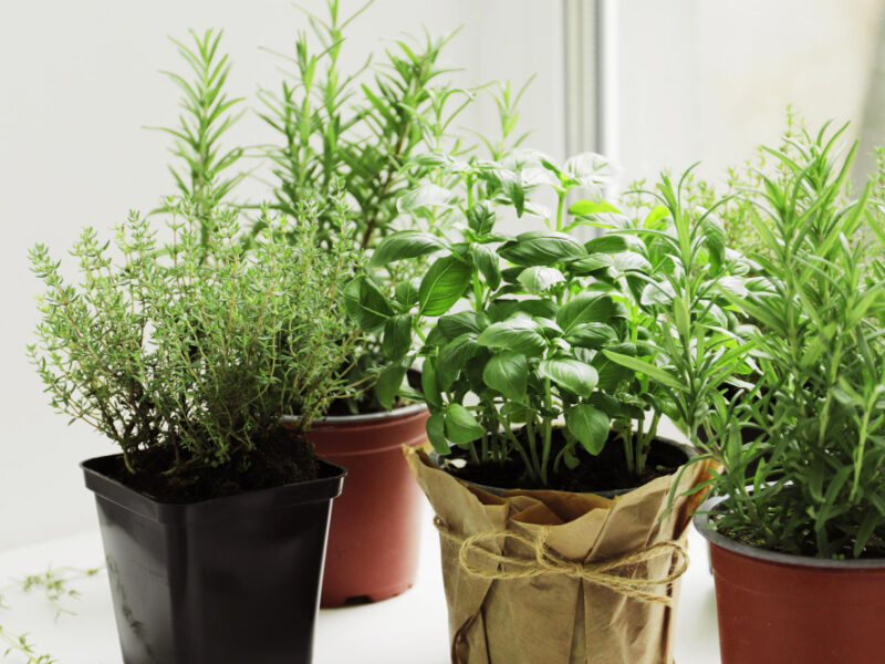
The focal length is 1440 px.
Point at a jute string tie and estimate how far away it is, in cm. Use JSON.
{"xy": [569, 566], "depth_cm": 62.3}
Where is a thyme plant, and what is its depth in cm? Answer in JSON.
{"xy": [195, 336], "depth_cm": 65.7}
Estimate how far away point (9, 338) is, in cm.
88.4
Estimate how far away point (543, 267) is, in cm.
63.4
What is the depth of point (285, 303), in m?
0.667
